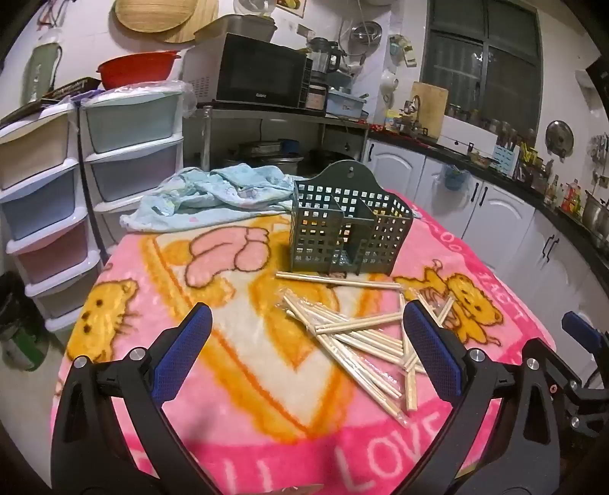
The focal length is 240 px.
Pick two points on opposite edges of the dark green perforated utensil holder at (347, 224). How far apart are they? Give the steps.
Actual size ≈ 17.6 cm
Edges: (350, 272), (353, 160)
Size in the image = √((353 − 350)² + (272 − 160)²) = 112 px
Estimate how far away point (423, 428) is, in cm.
15.9
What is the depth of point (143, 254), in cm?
32.6
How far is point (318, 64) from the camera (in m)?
0.925
